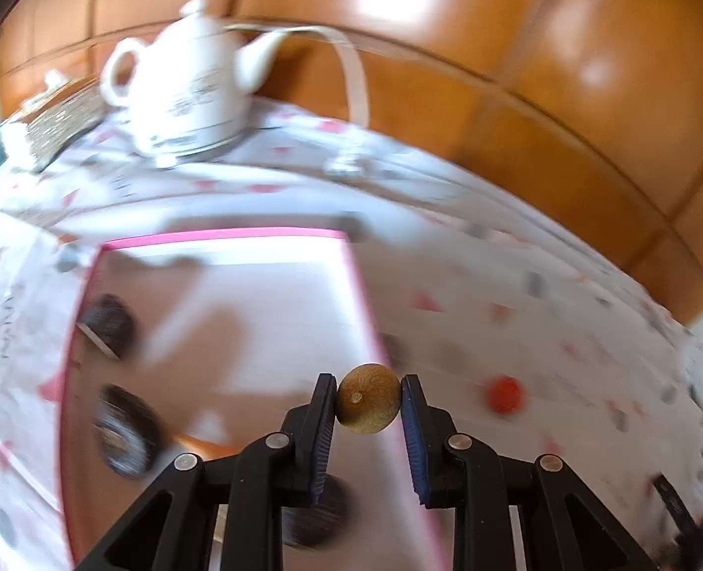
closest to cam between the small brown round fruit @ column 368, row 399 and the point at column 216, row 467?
The point at column 216, row 467 is nearer the lens.
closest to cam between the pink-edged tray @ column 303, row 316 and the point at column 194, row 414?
The point at column 194, row 414 is nearer the lens.
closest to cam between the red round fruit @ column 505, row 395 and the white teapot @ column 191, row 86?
The red round fruit is nearer the lens.
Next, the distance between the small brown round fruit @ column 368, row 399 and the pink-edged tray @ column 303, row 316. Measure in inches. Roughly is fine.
~4 in
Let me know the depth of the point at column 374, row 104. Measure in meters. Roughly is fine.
The camera is 0.35 m from the point at column 374, row 104.
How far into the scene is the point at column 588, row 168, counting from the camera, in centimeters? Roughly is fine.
I'd estimate 32 cm.
